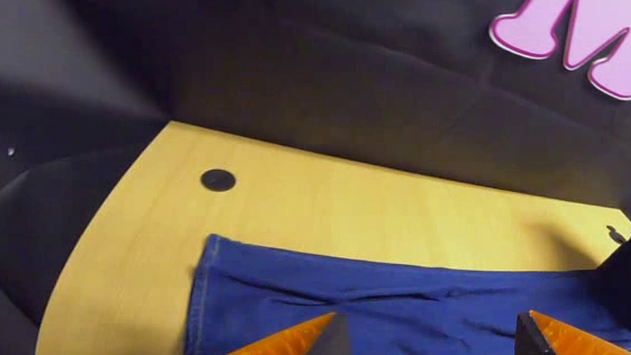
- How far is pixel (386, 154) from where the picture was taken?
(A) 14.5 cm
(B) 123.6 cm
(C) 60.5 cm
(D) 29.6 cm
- C
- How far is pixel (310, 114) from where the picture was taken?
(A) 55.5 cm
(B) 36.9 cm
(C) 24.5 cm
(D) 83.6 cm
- A
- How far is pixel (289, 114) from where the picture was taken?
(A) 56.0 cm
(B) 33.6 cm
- A
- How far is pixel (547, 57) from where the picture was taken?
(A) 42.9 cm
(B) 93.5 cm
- A
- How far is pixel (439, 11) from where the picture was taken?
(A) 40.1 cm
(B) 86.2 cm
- A
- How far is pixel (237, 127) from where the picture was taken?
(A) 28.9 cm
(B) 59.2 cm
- B
